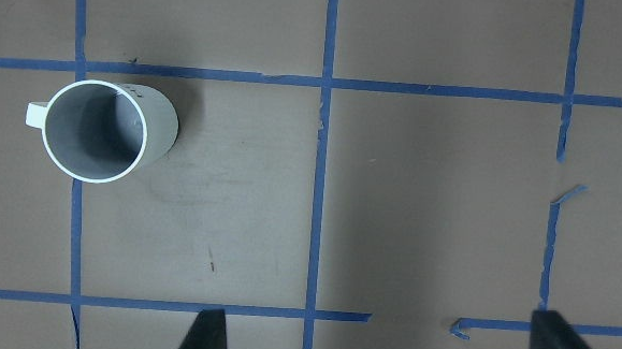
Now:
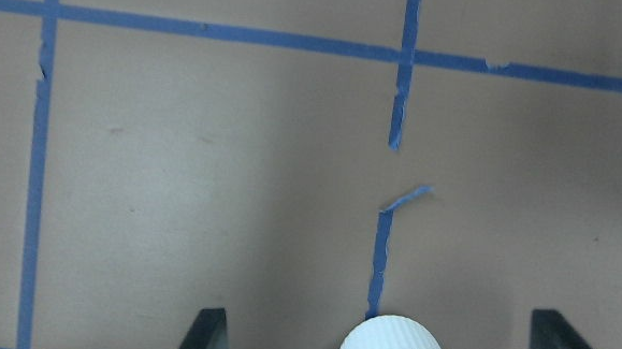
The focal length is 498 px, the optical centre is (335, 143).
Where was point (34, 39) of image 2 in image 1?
[318, 101]
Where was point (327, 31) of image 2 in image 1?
[513, 85]
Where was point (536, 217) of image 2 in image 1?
out of view
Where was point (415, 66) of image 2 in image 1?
[573, 105]
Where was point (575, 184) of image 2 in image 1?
out of view
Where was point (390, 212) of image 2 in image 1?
[558, 204]
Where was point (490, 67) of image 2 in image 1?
out of view
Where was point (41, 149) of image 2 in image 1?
[323, 175]
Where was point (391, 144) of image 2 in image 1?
[558, 158]
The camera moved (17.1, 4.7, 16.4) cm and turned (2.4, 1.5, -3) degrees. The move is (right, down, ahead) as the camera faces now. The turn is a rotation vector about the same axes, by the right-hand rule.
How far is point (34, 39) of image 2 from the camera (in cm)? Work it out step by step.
Same point in image 1: (318, 101)
Lens distortion: small
With the camera's turn undone = (318, 101) rotated by (-2.4, -1.5, 3) degrees = (307, 121)
Shift in x = 307 − 34 = 273 px
Pixels from centre = 307 − 335 = -28 px
Depth = (focal length × move right − pixels from centre × move ahead) / shift = (498 × 17.1 − (-28) × 16.4) / 273 = (8515.8 − (-459.2)) / 273 = 8975 / 273 = 32.9 cm
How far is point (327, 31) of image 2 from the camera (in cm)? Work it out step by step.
Same point in image 1: (513, 85)
Lens distortion: small
With the camera's turn undone = (513, 85) rotated by (-2.4, -1.5, 3) degrees = (500, 115)
Shift in x = 500 − 327 = 173 px
Pixels from centre = 500 − 335 = 165 px
Depth = (focal length × move right − pixels from centre × move ahead) / shift = (498 × 17.1 − 165 × 16.4) / 173 = (8515.8 − 2706) / 173 = 5809.8 / 173 = 33.6 cm
